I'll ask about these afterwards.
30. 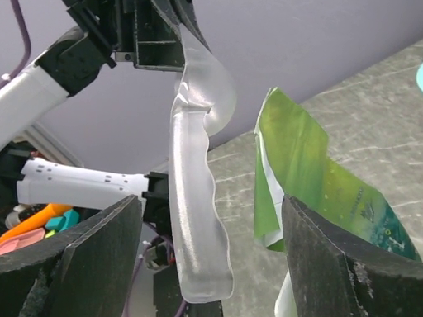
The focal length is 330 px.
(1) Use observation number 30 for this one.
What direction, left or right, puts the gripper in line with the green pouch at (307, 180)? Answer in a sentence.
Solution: For the green pouch at (307, 180), it's right.
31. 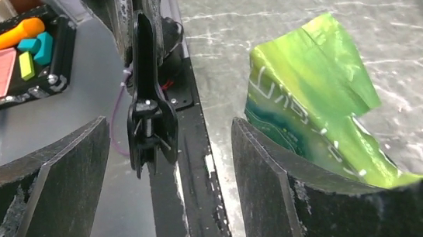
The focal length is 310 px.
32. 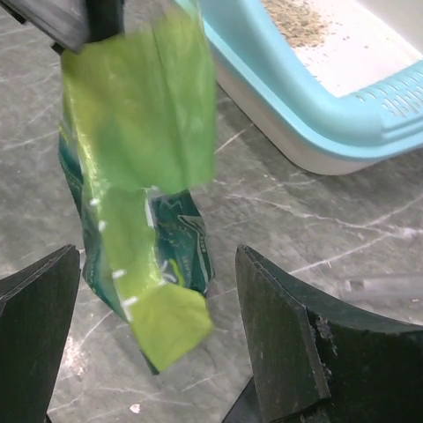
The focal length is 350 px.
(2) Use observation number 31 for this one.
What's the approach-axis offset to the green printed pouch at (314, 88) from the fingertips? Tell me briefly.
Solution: Approximately 128 millimetres.
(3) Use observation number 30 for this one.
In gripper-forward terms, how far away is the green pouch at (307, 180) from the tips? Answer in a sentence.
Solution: The green pouch at (307, 180) is 73 millimetres ahead.
